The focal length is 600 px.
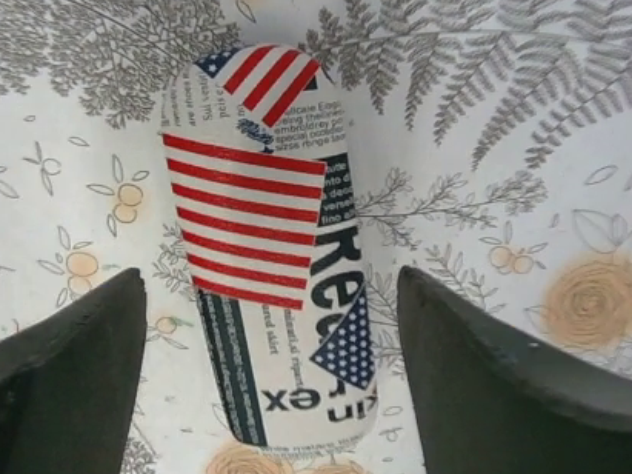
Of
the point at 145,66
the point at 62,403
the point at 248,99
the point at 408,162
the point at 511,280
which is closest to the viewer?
the point at 62,403

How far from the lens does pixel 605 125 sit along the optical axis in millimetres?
234

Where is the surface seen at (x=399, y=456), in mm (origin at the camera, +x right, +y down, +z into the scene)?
(38, 101, 287)

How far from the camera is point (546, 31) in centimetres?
21.9

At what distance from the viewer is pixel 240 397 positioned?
0.738 ft

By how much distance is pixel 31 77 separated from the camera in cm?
20.9

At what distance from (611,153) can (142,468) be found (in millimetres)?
243

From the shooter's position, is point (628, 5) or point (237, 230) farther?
point (628, 5)

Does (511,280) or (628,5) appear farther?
(511,280)

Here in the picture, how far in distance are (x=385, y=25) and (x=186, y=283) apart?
0.127m

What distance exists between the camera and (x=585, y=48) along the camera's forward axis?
22.2 cm

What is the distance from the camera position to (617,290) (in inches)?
10.30

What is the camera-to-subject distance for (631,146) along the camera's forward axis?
0.780 ft

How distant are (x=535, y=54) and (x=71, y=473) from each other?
0.203 m

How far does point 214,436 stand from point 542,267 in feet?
0.528

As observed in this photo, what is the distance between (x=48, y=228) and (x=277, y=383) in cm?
10.8

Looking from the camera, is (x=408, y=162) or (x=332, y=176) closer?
(x=332, y=176)

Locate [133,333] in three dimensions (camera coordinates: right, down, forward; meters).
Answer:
(-0.041, 0.021, 0.133)

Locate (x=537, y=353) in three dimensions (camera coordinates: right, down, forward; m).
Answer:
(0.033, 0.017, 0.094)

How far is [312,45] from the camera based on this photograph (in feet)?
0.701

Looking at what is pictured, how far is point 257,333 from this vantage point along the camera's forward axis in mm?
211

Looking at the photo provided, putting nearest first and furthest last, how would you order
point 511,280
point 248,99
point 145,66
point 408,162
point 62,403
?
point 62,403 → point 248,99 → point 145,66 → point 408,162 → point 511,280
